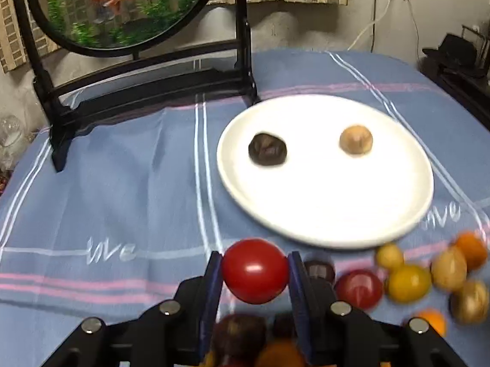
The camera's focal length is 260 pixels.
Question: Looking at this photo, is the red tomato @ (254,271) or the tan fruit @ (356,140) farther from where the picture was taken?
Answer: It would be the tan fruit.

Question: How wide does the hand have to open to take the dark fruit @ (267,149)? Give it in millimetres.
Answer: I'd put it at 44 mm.

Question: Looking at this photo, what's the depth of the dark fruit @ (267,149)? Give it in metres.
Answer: 0.299 m or so.

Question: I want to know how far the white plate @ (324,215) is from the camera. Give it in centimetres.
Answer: It's 26.2 cm away.

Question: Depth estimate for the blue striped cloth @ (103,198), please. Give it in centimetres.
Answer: The depth is 28.9 cm.

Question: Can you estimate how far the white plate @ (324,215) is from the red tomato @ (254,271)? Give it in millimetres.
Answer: About 170 mm, straight-line.

